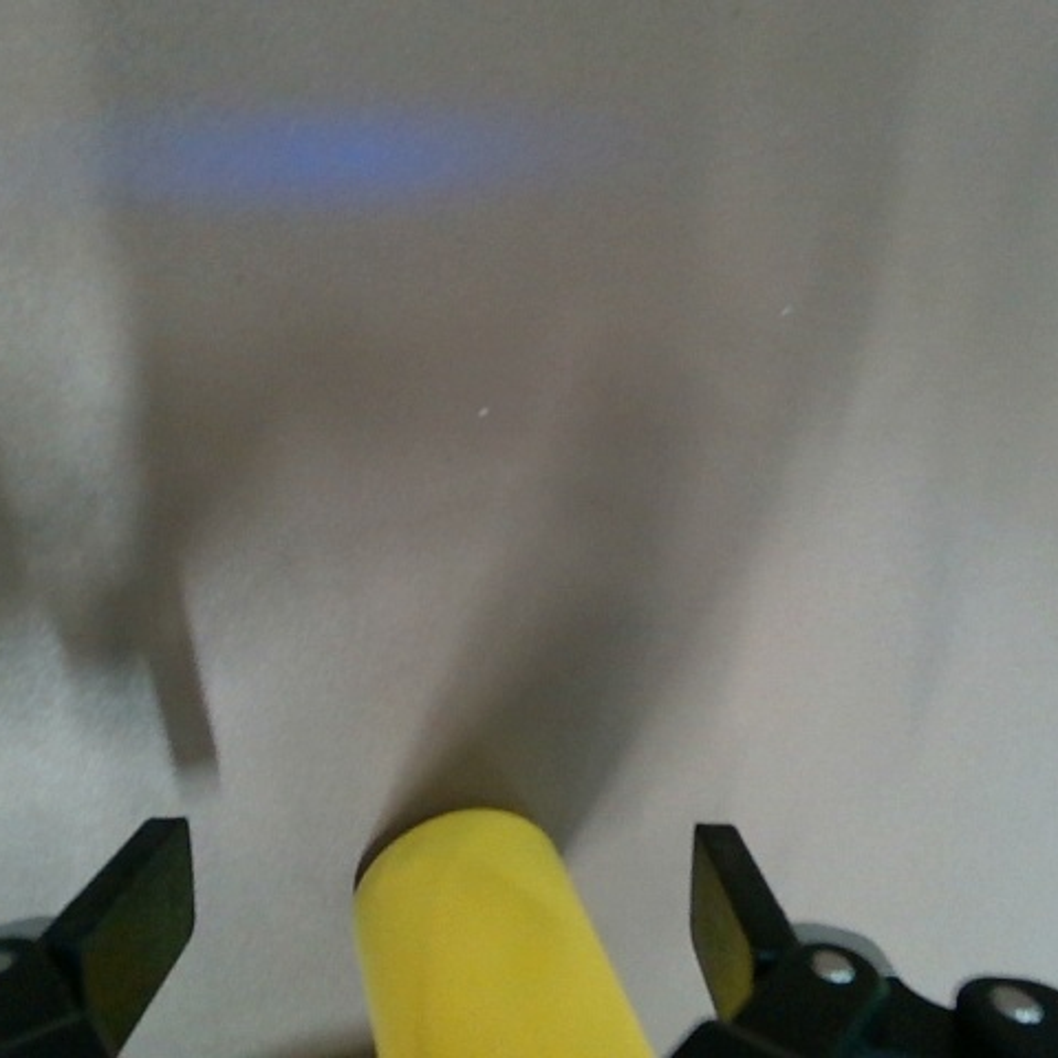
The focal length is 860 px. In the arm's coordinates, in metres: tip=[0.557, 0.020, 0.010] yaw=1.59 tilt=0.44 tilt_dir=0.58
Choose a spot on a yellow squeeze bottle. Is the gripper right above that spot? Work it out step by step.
Yellow squeeze bottle: at (492, 937)
Going straight down, the gripper lands at: (434, 780)
Gap right in the picture ≈ 0.004 m
Gap up in the picture ≈ -0.008 m
Picture right, in the arm's axes = (cos(yaw), sin(yaw)) = (cos(1.59), sin(1.59)) = (-0.019, 1.000)
Picture up, in the arm's axes = (-sin(yaw), cos(yaw)) = (-1.000, -0.019)
Move = gap right × picture right + gap up × picture up = 0.004 × (-0.019, 1.000) + (-0.008) × (-1.000, -0.019) = (0.008, 0.004) m
New position = tip + move = (0.557, 0.020) + (0.008, 0.004) = (0.565, 0.024) m
Distance to move = √(0.008² + 0.004²) = 0.009 m
Lined up (within 0.02 m)? 0.009 < 0.02, so yes
